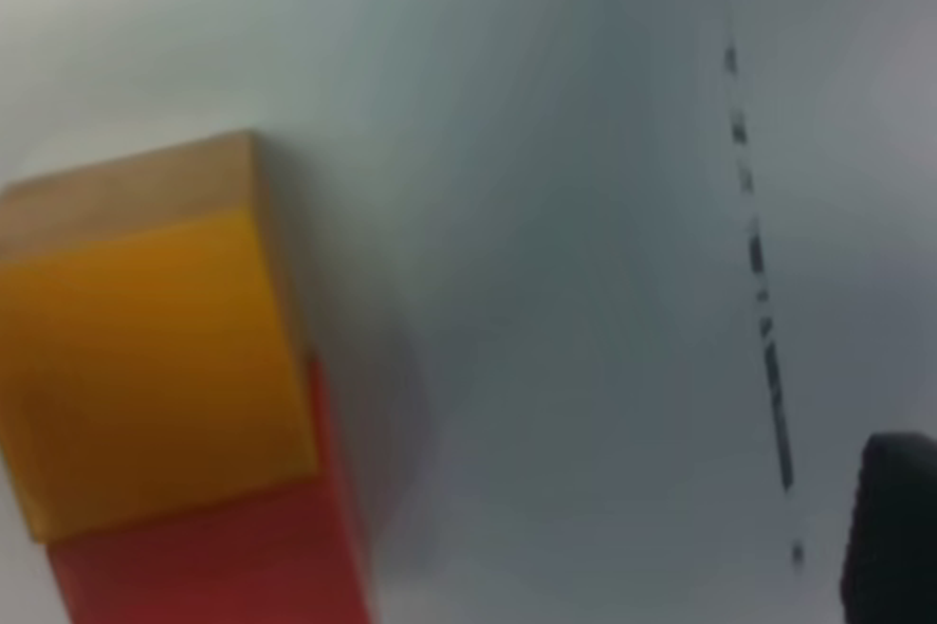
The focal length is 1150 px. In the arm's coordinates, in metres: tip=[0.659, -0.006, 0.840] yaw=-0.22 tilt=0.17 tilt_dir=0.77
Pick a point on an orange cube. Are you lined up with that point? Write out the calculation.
Orange cube: pixel (122, 306)
Going straight down, the gripper lands at: (313, 351)
Gap right in the picture ≈ -0.026 m
Gap up in the picture ≈ 0.010 m
Picture right, in the arm's axes = (cos(yaw), sin(yaw)) = (cos(-0.22), sin(-0.22)) = (0.976, -0.218)
Picture up, in the arm's axes = (-sin(yaw), cos(yaw)) = (0.218, 0.976)
Move = gap right × picture right + gap up × picture up = -0.026 × (0.976, -0.218) + 0.010 × (0.218, 0.976) = (-0.023, 0.015) m
Goal = tip + move = (0.659, -0.006) + (-0.023, 0.015) = (0.636, 0.009) m
Length of the move = √((-0.023)² + 0.015²) = 0.027 m
Lined up (within 0.02 m)? 0.027 ≥ 0.02, so no
